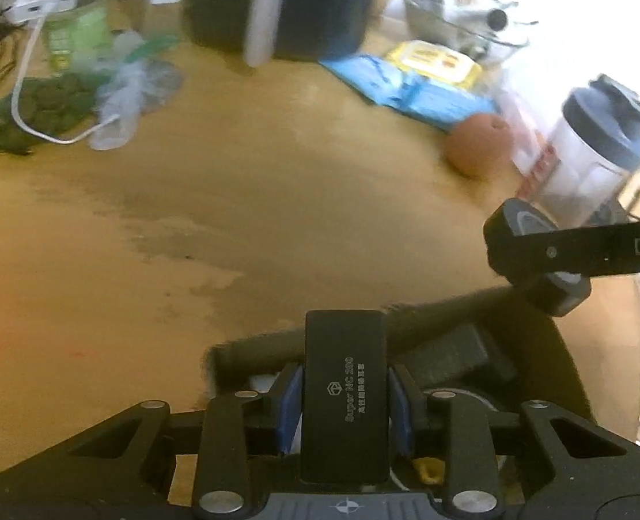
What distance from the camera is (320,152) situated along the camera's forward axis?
1.448 ft

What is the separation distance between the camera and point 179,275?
330 millimetres

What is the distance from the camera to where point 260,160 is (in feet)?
1.375

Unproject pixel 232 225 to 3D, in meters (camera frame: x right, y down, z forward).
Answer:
(-0.076, -0.030, 0.367)

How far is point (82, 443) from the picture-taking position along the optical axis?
74 millimetres

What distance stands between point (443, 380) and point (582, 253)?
16.8 centimetres

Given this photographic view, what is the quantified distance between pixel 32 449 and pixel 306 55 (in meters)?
0.546

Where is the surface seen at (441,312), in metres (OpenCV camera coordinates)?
(0.081, 0.035, 0.278)

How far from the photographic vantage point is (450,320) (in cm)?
29.1

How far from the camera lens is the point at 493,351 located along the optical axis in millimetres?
285

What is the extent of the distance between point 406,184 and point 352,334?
32.5 centimetres

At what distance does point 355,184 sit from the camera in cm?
42.2

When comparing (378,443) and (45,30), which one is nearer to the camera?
(378,443)

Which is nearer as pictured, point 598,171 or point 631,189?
point 598,171

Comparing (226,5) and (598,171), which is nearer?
(598,171)

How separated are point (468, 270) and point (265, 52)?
0.335 metres

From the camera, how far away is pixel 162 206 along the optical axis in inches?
14.41

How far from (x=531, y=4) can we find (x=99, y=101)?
2.453ft

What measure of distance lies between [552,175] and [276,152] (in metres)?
0.270

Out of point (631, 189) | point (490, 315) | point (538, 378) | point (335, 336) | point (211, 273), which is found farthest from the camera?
point (631, 189)

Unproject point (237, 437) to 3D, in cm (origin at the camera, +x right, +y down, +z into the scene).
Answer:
(-1.7, 3.6, 8.2)

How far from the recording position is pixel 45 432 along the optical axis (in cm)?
23.7

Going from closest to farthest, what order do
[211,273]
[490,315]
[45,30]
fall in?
[490,315]
[211,273]
[45,30]
